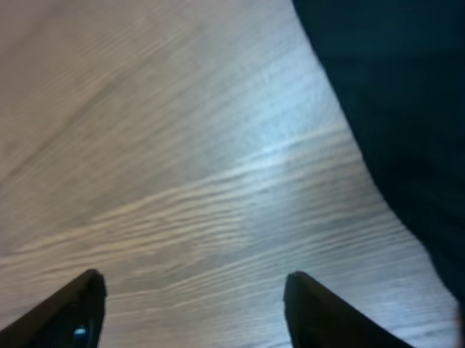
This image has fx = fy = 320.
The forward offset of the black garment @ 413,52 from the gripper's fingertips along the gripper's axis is 13.0 centimetres.
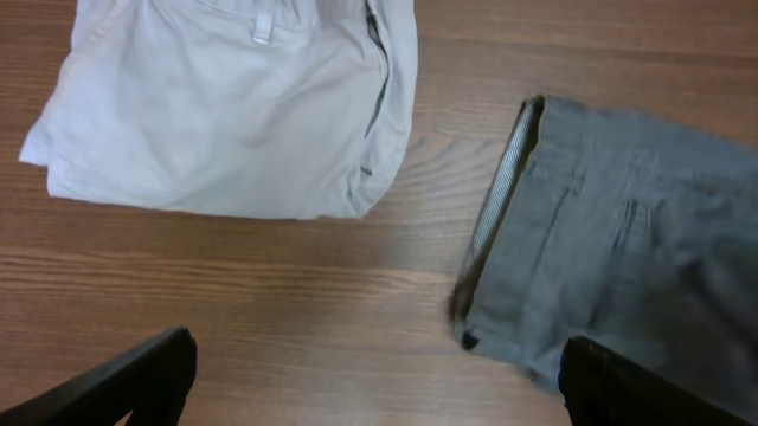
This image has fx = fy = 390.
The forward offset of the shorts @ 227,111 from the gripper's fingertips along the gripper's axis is 22.9 centimetres.
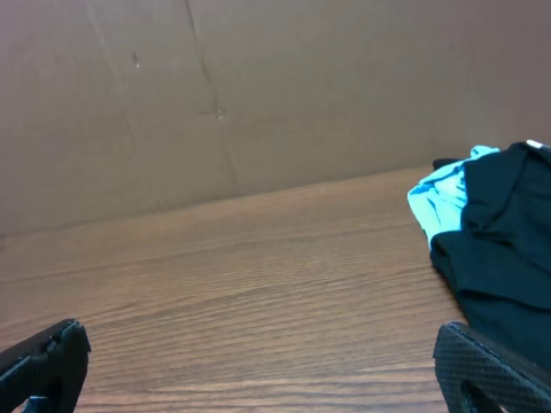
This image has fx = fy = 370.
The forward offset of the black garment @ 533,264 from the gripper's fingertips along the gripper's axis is 19.4 centimetres.
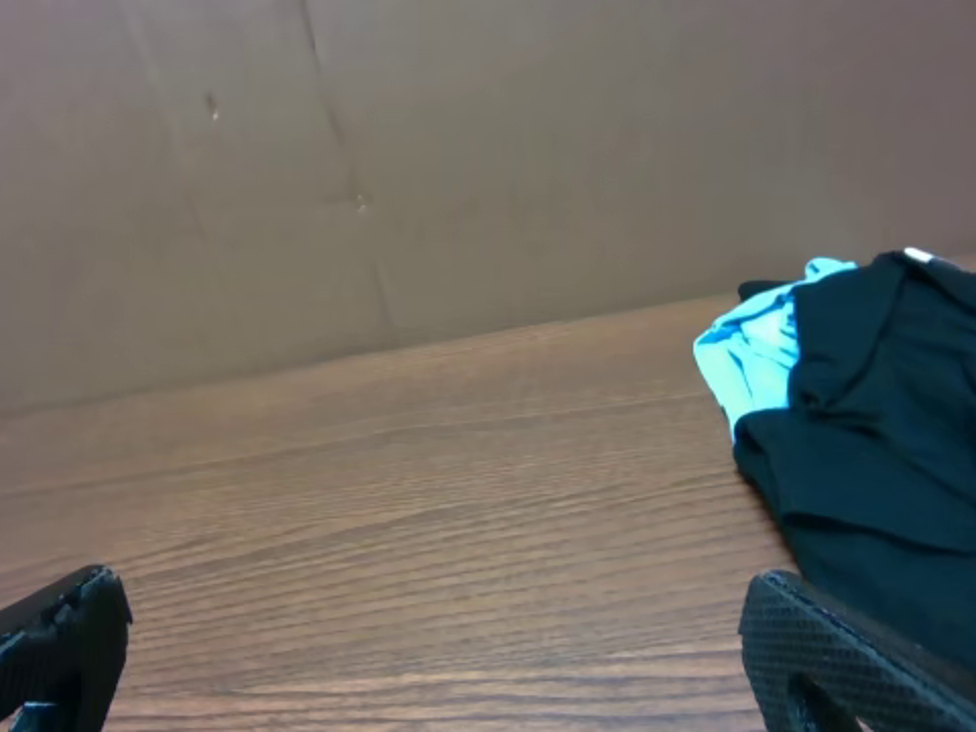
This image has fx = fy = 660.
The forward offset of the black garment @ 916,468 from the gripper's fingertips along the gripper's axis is 19.4 centimetres.
